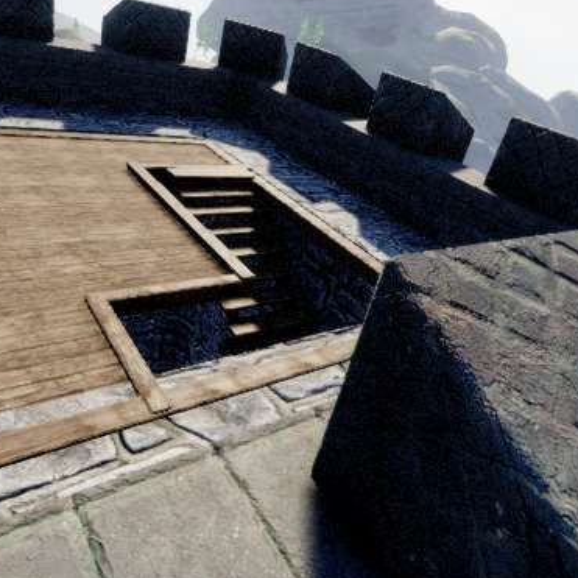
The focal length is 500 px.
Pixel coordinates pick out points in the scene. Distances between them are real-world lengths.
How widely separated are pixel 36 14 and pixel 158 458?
28.4ft

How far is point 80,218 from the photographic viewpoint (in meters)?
5.63

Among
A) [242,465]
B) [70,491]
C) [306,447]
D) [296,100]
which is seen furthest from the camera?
[296,100]

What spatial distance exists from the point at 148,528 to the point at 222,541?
9.5 inches

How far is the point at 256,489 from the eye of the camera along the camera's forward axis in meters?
1.88

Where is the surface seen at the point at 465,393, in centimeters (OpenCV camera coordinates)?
(48, 28, 135)

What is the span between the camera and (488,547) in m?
1.36

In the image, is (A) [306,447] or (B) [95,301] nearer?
(A) [306,447]

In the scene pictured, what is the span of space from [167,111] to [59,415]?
8609mm

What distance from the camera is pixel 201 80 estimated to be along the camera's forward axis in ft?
34.5

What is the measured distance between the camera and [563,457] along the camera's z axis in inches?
51.7

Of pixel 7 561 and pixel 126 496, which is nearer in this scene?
pixel 7 561

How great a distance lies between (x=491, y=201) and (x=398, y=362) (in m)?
5.86

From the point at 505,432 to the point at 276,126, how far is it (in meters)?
9.74

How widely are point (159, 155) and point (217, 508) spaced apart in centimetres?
725

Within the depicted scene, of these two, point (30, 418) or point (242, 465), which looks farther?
point (30, 418)

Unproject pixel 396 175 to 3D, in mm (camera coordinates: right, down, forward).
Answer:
(1739, -1850, 7910)

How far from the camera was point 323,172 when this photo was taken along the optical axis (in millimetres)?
9301

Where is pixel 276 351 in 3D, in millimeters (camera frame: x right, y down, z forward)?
(-100, 526, 4336)

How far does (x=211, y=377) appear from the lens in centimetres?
382

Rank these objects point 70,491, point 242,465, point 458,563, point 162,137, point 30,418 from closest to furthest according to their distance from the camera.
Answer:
point 458,563 → point 242,465 → point 70,491 → point 30,418 → point 162,137

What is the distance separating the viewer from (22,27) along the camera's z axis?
336 inches

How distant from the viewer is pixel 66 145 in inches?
296
